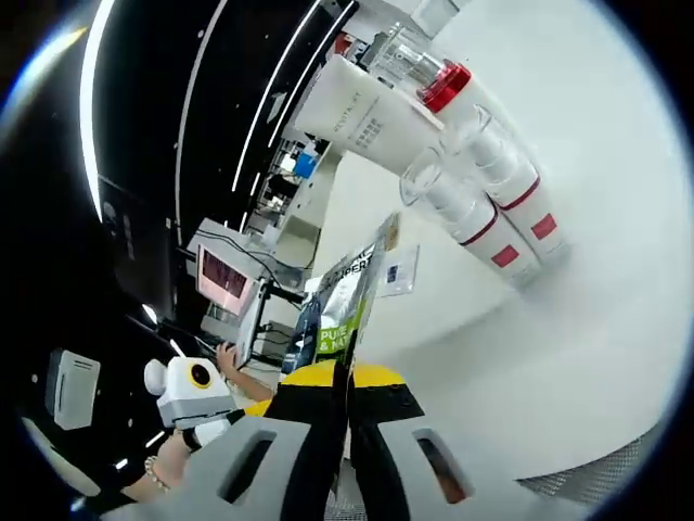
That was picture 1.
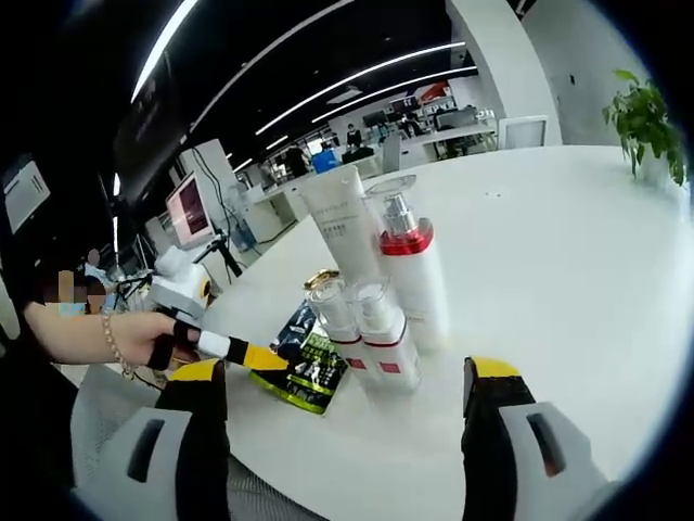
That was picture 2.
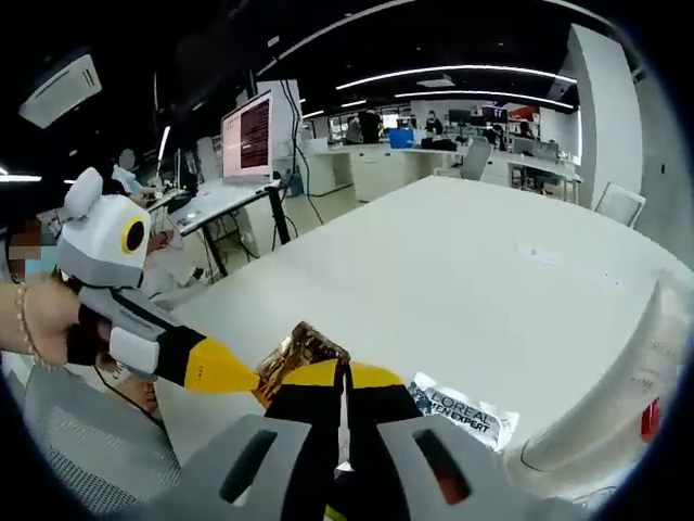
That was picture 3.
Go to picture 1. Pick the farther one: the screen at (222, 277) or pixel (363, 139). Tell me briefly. The screen at (222, 277), I'd say.
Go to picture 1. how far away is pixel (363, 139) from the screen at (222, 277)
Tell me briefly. Estimated: 71.7 centimetres.
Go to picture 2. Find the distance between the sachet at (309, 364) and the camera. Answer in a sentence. I'd say 25.5 centimetres.
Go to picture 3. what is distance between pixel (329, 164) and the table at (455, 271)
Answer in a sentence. It comes to 353.9 centimetres.
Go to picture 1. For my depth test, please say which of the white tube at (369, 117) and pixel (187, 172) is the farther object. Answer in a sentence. Pixel (187, 172) lies farther out.
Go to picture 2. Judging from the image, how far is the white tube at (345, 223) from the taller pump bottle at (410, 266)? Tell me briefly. About 6.3 centimetres apart.
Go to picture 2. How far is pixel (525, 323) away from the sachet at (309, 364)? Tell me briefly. Roughly 24.9 centimetres.
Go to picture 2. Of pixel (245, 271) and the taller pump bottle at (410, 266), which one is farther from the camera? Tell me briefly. Probably pixel (245, 271).
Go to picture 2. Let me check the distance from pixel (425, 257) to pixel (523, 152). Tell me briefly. About 95.5 centimetres.
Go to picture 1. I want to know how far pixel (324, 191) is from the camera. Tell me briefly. 274.1 centimetres from the camera.
